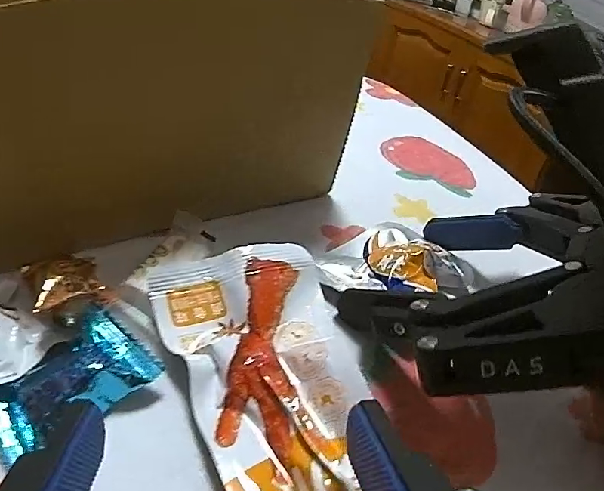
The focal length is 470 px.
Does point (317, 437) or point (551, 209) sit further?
point (551, 209)

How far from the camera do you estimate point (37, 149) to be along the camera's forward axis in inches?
5.72

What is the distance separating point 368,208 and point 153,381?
6.25 inches

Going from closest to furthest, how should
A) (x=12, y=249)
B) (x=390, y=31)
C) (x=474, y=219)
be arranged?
(x=12, y=249), (x=474, y=219), (x=390, y=31)

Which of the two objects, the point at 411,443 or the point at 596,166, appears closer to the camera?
the point at 596,166

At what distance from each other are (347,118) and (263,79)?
5.9cm

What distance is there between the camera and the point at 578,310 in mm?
125

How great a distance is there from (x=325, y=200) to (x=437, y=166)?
0.379 feet

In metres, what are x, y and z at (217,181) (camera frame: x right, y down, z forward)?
(-0.038, -0.029, 0.208)

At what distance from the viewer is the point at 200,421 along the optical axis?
14.1cm

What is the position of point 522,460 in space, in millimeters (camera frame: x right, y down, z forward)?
(94, 84, 161)

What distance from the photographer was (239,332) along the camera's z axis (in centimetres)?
16.6

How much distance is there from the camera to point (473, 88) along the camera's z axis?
1.239 metres

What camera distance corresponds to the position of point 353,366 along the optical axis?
17.0 cm

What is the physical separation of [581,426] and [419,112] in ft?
0.985

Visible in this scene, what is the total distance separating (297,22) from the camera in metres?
0.172

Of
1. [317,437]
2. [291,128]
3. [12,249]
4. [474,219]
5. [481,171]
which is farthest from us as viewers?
[481,171]

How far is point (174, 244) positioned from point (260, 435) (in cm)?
9.3

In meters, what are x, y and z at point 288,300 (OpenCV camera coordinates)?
(-0.005, 0.021, 0.182)

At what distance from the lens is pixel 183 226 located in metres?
0.210

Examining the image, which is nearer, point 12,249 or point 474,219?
point 12,249

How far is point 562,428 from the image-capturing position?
0.582 ft

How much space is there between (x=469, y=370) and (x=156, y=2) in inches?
6.07
